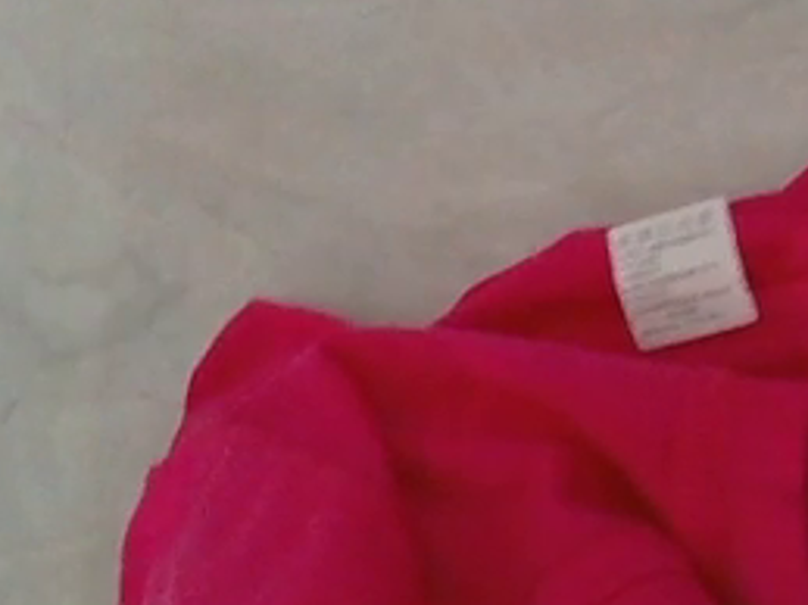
If this image were projected onto a see-through screen, is the small white tag at pixel (681, 275) on the right or left for viewers behind the screen?

left

Does the small white tag at pixel (681, 275) fall inside the right half of the frame?

yes

